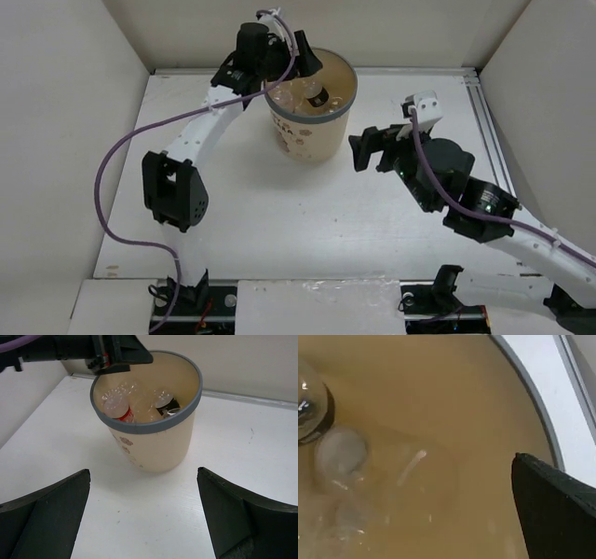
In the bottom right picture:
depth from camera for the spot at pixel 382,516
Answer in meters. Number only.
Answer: 0.362
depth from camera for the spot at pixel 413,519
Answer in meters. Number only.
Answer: 0.334
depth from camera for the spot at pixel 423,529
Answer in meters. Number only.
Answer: 0.324
